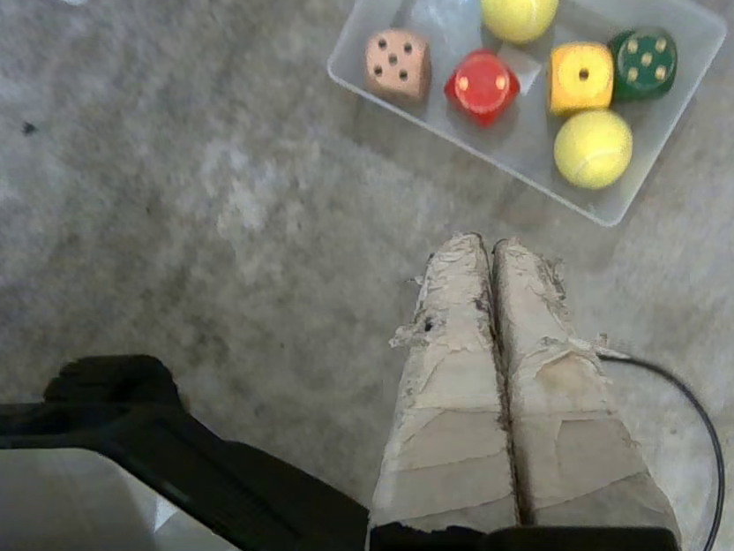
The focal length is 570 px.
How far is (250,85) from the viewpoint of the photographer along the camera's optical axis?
0.549m

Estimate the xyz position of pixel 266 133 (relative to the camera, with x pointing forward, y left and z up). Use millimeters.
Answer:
(551, 91, 132)

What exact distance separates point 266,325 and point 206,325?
0.198 feet

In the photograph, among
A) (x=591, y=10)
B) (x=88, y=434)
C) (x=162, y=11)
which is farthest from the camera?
(x=162, y=11)

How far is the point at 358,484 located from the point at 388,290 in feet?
0.651

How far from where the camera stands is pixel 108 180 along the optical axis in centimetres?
58.5

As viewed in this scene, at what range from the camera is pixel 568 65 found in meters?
0.445

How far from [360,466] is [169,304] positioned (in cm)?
24.7

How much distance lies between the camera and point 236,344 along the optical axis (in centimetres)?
57.9

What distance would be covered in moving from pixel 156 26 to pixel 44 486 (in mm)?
413

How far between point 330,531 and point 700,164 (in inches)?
17.33

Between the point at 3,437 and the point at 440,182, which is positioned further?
the point at 440,182

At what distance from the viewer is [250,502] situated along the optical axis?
37.5cm

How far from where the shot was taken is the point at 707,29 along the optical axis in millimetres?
411

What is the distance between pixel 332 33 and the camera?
53.1cm

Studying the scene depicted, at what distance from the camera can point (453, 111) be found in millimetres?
515

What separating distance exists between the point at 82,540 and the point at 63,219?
14.01 inches

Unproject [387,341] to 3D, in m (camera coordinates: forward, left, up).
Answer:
(0.552, -0.022, -0.064)

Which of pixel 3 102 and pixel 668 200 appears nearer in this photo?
pixel 668 200

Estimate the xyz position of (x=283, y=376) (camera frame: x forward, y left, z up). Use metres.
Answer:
(0.574, 0.080, -0.100)

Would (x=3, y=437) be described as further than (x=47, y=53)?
No

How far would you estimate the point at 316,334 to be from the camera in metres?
0.563

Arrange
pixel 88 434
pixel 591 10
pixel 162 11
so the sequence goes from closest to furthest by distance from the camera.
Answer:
pixel 88 434 < pixel 591 10 < pixel 162 11
